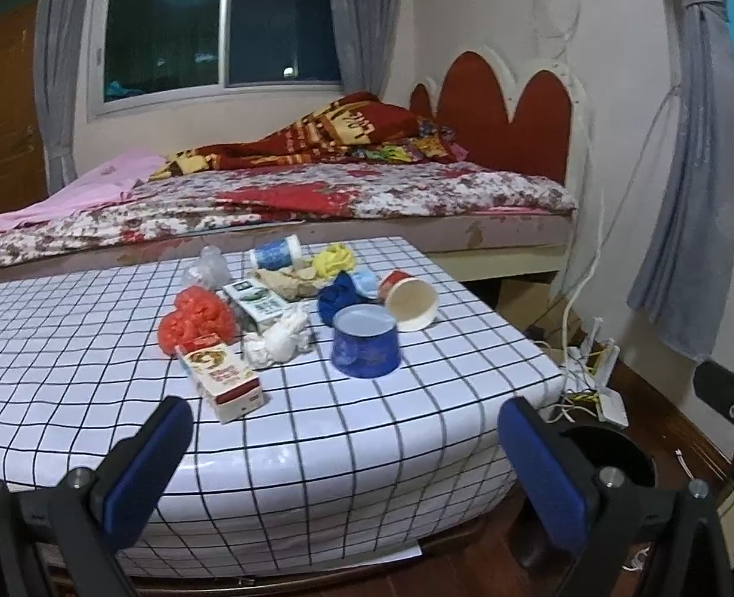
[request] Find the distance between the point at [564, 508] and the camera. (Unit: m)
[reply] Maybe 0.069 metres.
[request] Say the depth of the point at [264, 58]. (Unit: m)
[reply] 1.830 metres.
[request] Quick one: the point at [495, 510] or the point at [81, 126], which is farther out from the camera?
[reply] The point at [81, 126] lies farther out.
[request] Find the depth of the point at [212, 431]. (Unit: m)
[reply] Roughly 0.300 metres from the viewpoint.
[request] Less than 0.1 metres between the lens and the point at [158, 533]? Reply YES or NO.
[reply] NO.
